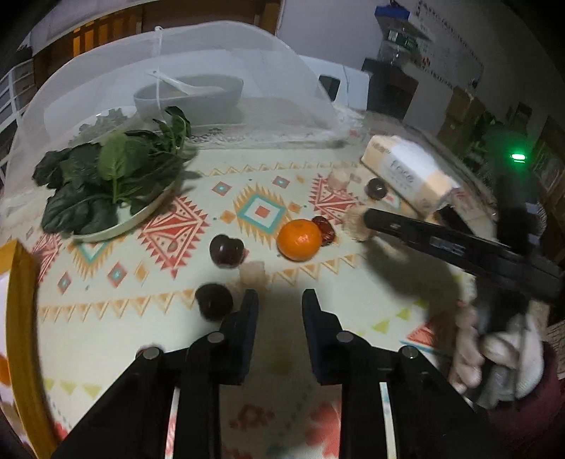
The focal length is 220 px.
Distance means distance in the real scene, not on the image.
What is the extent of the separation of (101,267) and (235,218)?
0.142 m

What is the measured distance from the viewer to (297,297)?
0.168 metres

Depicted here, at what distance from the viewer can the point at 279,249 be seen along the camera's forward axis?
0.596ft

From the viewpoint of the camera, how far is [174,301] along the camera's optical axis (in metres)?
0.148

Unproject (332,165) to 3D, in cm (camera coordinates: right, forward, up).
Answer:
(7.6, 30.1, 10.9)

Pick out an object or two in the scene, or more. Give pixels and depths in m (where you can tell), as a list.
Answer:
- yellow-rimmed tray (21,318)
- mesh food cover (177,71)
- red date (325,226): 0.196 m

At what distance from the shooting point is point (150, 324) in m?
0.133

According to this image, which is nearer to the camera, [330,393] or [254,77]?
[330,393]

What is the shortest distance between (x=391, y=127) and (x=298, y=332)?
24.67 inches

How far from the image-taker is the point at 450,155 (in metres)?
0.535

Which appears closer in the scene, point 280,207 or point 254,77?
point 280,207

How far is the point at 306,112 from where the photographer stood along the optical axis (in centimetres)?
29.1

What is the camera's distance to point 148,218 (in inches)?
7.53

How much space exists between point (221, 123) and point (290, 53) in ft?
0.539

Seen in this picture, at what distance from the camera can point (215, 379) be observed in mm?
60

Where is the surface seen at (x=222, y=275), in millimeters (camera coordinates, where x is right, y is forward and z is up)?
(-47, 170, -29)

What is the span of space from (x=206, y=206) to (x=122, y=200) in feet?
0.318

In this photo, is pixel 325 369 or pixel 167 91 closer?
pixel 325 369
